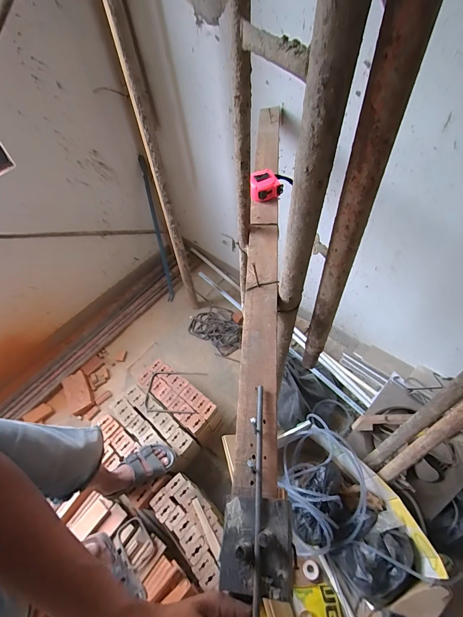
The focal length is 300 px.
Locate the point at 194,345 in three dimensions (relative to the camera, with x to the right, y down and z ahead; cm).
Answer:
(-19.1, 19.3, 158.4)

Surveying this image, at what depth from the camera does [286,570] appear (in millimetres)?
337

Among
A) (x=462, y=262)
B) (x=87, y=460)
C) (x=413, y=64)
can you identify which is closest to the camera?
(x=413, y=64)

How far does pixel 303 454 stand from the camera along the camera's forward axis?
1183 millimetres

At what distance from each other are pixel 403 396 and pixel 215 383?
817 millimetres

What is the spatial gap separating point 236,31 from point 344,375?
1326 millimetres

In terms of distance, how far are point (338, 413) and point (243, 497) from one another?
1.085 m

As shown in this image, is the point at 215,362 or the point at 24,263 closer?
the point at 24,263

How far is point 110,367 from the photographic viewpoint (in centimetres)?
154.9

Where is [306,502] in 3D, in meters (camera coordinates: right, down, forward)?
(0.242, 0.624, 0.978)

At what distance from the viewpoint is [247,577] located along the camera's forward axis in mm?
339

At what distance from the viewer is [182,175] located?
1.561 m

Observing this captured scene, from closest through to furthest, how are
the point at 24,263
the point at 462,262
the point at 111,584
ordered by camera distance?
the point at 111,584
the point at 462,262
the point at 24,263

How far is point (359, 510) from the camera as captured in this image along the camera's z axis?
101.2 cm

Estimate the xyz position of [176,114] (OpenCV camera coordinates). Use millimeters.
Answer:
(-238, -844, 1324)

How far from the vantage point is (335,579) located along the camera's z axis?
1.029 meters

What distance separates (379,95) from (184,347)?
141.7 centimetres

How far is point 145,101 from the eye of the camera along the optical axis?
90.4 cm

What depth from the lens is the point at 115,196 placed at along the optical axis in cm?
146.1

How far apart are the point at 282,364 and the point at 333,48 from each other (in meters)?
0.612

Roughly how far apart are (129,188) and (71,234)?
0.364m

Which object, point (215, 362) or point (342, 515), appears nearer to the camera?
point (342, 515)

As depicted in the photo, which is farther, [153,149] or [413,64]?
[153,149]
